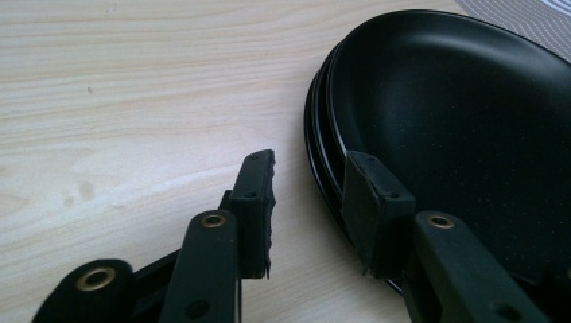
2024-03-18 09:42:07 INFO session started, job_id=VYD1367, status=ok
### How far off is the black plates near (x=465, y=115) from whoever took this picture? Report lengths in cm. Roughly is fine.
20

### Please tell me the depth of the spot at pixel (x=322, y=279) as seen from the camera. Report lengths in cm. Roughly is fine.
15

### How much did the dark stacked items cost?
The photo can't show what they cost, so I can't tell.

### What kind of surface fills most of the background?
It is a pale surface with a light wood grain.

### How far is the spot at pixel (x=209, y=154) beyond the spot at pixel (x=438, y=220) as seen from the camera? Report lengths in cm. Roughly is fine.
10

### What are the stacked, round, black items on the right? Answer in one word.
Plates

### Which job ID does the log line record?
The log line records the job ID VYD1367.

